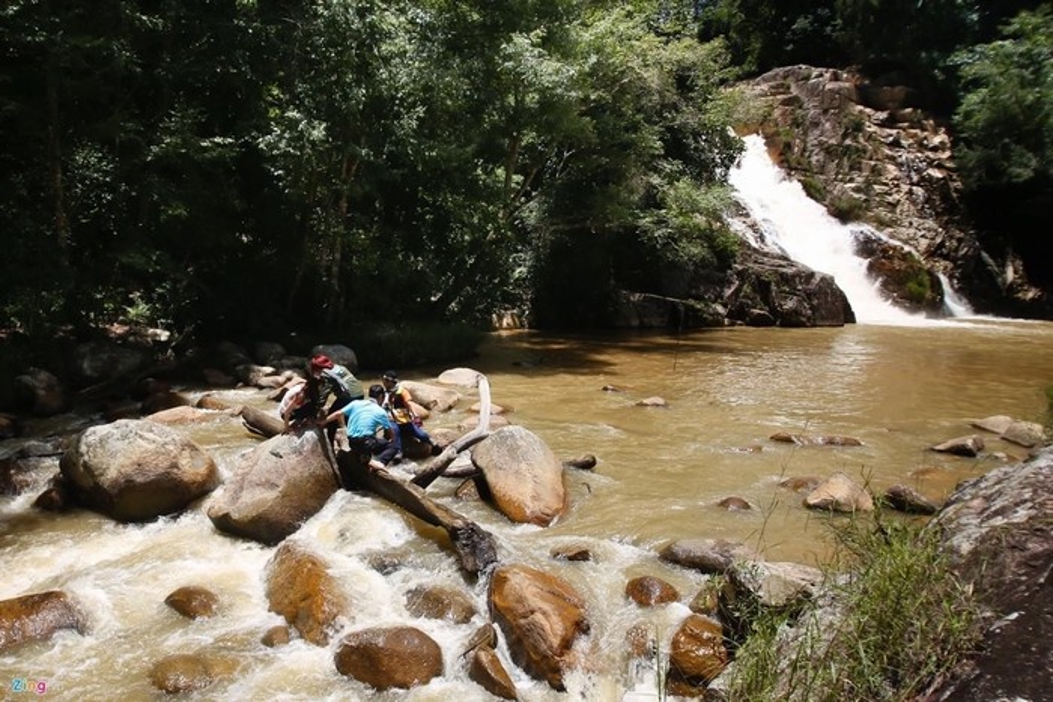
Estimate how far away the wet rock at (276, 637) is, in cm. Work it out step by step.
Edges: (261, 637), (291, 637)
Real size ≈ 21.3 cm
Size in pixels = 291 − 261 = 30 px
Focal length ≈ 730 px
Distance from the camera = focal length × real size ÷ size in pixels = 730 × 21.3 ÷ 30 = 518.3 cm
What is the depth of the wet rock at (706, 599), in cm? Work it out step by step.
Edges: (709, 579), (709, 615)
Real size ≈ 26.9 cm
Size in pixels = 615 − 579 = 36 px
Distance from the camera = focal length × real size ÷ size in pixels = 730 × 26.9 ÷ 36 = 545.5 cm
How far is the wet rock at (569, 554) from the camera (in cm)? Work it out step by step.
Edges: (551, 552), (591, 554)
Real size ≈ 34.7 cm
Size in pixels = √((591 − 551)² + (554 − 552)²) = 40 px
Distance from the camera = focal length × real size ÷ size in pixels = 730 × 34.7 ÷ 40 = 633.3 cm
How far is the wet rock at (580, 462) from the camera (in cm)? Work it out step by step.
Edges: (565, 466), (596, 457)
Real size ≈ 38.7 cm
Size in pixels = √((596 − 565)² + (466 − 457)²) = 32 px
Distance from the camera = focal length × real size ÷ size in pixels = 730 × 38.7 ÷ 32 = 882.8 cm
